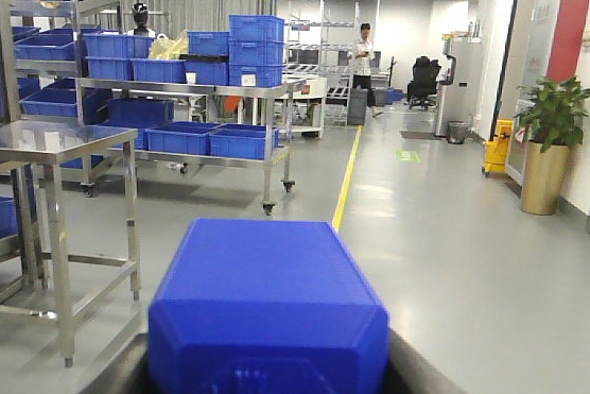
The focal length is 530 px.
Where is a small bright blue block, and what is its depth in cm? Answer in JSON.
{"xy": [267, 308], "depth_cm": 9.8}
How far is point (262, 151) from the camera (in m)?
3.653
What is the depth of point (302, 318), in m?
0.095
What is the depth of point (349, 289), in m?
0.105
